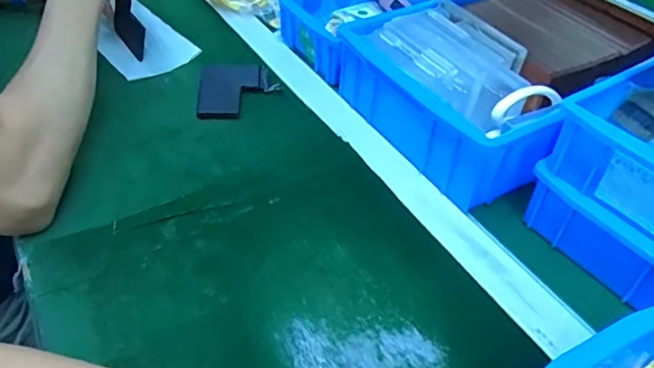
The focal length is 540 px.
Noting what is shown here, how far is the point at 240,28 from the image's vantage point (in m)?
0.697

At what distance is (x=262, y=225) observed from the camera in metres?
0.443

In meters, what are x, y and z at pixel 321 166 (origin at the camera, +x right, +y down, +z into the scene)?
(-0.006, -0.016, 0.497)

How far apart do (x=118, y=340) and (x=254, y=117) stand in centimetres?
25.9

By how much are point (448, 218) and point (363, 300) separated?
0.116m

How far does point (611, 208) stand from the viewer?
398mm

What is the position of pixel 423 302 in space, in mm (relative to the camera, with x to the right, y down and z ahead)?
(68, 84, 411)

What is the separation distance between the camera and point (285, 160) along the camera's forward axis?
0.496 metres

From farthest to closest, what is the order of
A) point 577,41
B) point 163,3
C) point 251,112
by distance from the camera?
point 577,41 > point 163,3 > point 251,112

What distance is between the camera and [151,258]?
407mm

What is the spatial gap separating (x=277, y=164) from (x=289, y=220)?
0.067 m

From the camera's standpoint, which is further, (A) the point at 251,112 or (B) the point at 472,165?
(A) the point at 251,112

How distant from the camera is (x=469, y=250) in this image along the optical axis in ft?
1.465

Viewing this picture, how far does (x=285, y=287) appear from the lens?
0.403m

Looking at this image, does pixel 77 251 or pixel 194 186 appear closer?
pixel 77 251

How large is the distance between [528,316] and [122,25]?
516mm

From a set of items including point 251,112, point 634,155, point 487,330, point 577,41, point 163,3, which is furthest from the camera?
point 577,41

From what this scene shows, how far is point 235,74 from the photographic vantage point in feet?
1.898

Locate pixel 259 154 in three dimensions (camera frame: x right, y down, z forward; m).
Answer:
(-0.064, -0.028, 0.503)

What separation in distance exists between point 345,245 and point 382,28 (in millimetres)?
229

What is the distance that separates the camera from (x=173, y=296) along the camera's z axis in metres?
0.386

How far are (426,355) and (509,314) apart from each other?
0.073m

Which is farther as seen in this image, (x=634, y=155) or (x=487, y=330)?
(x=487, y=330)
